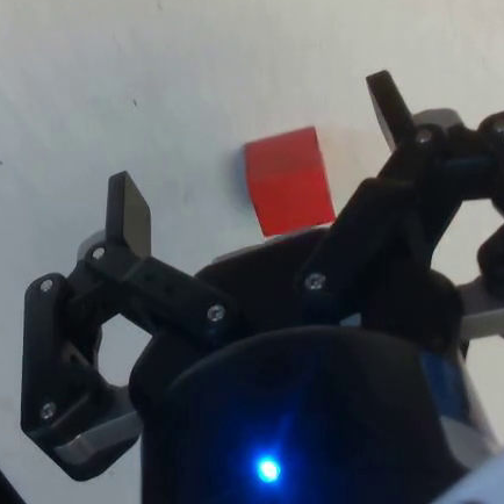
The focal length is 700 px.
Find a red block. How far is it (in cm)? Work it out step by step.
Position in the image: (285, 167)
Opposite edges: (249, 192), (325, 173)
Size in the image = sqrt((325 - 249)^2 + (192 - 173)^2) = 78 px
Physical size: about 5.0 cm
Depth = focal length * physical size / size in the image = 700 * 5.0 / 78 = 44.9 cm
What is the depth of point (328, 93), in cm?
46.4
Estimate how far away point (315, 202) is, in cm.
46.0
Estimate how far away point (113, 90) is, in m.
0.472
